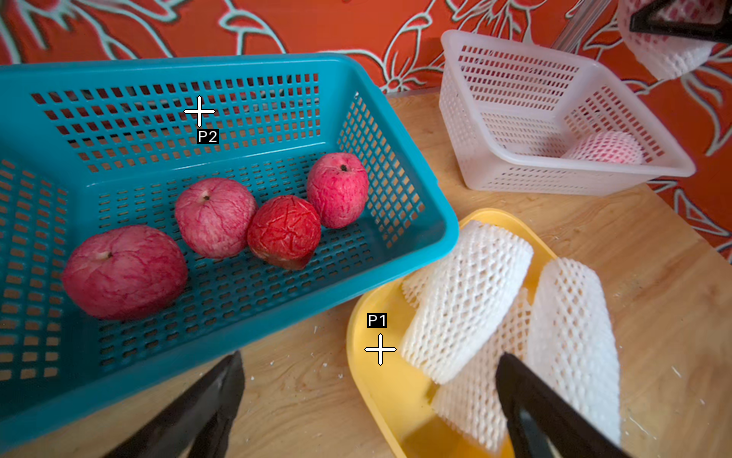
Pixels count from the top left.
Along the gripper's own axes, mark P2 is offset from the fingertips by 18.3 centimeters left, 6.3 centimeters up and 23.1 centimeters forward.
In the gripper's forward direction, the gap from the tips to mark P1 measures 11.2 centimeters.
